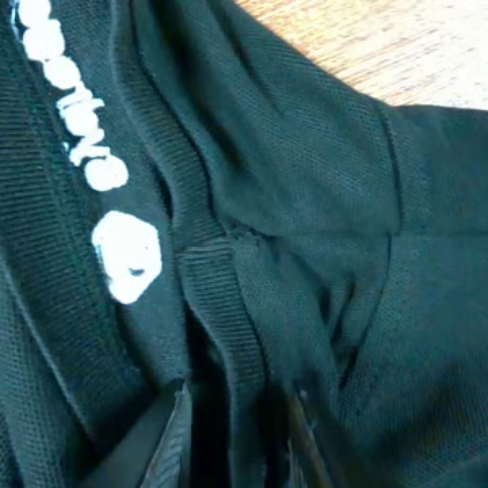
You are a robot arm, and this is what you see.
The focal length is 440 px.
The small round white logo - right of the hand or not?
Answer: No.
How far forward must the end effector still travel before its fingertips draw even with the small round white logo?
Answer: ~16 millimetres.
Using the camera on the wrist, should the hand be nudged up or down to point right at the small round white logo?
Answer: Up.
